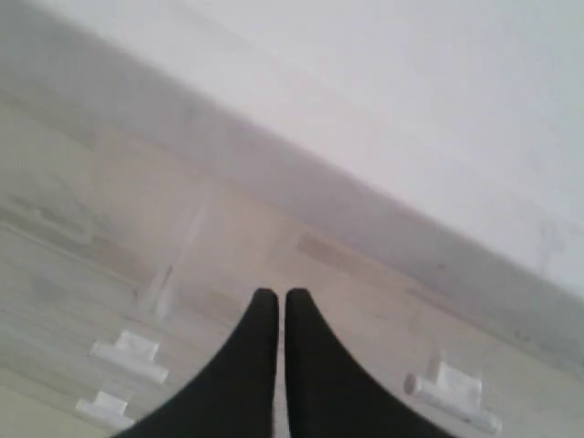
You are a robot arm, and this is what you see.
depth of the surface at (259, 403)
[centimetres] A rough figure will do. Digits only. 7
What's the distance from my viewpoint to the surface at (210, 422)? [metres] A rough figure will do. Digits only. 0.06
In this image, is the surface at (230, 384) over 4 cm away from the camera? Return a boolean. true
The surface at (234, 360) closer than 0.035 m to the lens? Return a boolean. false
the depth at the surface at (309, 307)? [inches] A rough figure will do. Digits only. 4
